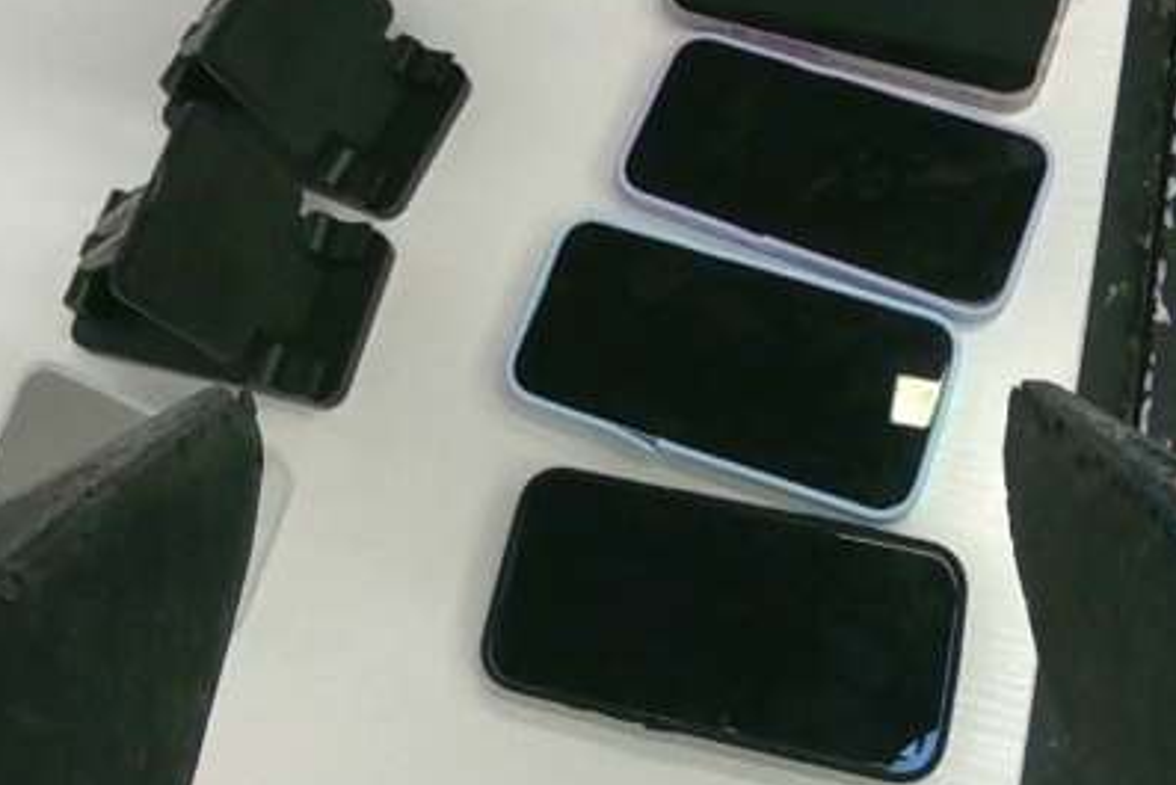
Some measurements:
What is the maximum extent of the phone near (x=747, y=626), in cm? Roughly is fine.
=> 15 cm
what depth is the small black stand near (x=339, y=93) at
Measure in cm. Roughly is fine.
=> 47 cm
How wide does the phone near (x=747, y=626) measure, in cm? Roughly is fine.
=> 7 cm
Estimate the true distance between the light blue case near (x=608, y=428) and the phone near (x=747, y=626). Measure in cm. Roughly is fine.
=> 8 cm
